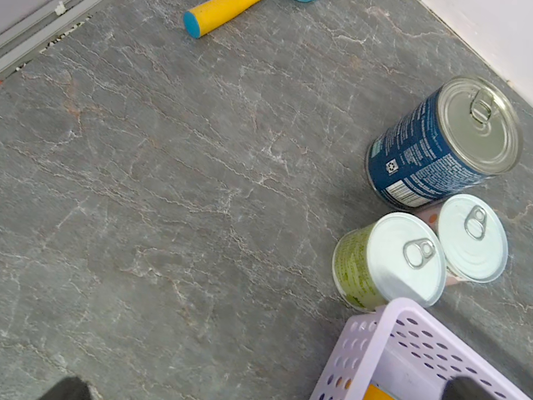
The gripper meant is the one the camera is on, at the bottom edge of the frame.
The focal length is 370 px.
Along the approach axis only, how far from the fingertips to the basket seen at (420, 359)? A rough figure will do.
The basket seen at (420, 359) is 0.16 m ahead.
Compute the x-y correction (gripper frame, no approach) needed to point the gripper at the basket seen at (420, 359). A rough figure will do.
Go 0.14 m right and 0.18 m down.
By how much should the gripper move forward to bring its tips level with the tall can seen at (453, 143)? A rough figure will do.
About 0.21 m, forward only.
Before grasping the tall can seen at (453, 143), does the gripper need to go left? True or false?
false
